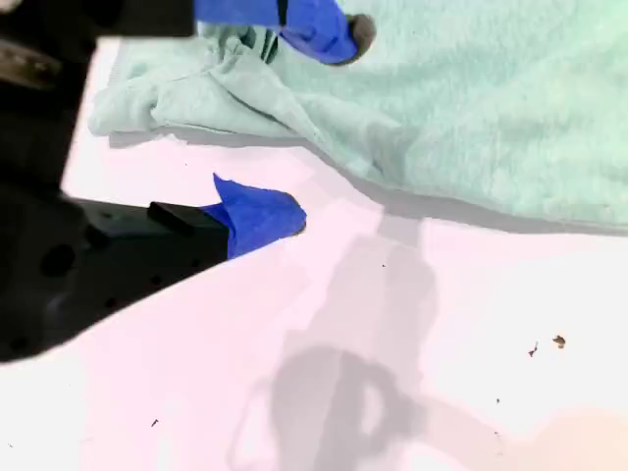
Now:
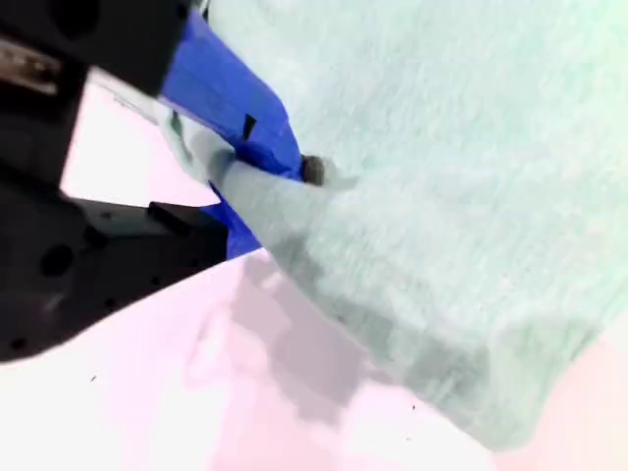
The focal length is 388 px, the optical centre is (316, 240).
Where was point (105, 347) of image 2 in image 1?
[155, 403]
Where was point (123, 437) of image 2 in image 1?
out of view
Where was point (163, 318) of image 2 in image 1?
[218, 365]
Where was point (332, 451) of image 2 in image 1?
out of view
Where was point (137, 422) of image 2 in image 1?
out of view
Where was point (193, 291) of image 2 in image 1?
[249, 335]
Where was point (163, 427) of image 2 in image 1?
out of view
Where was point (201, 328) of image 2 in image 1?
[261, 370]
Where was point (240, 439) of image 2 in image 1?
out of view
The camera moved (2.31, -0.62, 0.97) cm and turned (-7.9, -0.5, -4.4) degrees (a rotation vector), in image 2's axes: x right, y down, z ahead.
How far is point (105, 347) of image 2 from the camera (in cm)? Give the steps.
Match in image 1: (155, 403)
Lens distortion: small
Corrected for the turn = (155, 403) rotated by (7.9, 0.5, 4.4) degrees = (156, 331)
Disparity in x = 156 - 105 = 51 px
Pixels from centre = 156 - 316 = -160 px
Depth = (focal length · move right - pixels from centre · move ahead) / disparity = (388 · 2.31 - (-160) · 0.97) / 51 = (896.28 - (-155.2)) / 51 = 1051.48 / 51 = 20.6 cm
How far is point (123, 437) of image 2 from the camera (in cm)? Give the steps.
Match in image 1: out of view, so can't triangulate
Estimated depth ≈ 18.2 cm
